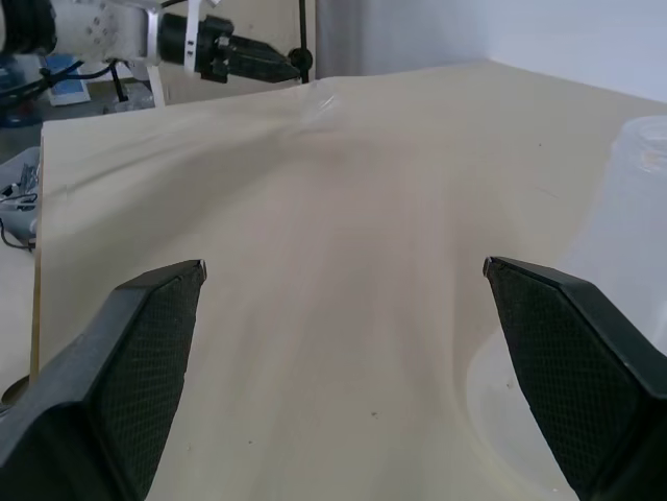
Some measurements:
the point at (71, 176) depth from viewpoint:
394 mm
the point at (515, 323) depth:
88 mm
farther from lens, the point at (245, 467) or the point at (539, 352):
The point at (245, 467)
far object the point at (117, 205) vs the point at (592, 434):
The point at (117, 205)
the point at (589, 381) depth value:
65 mm
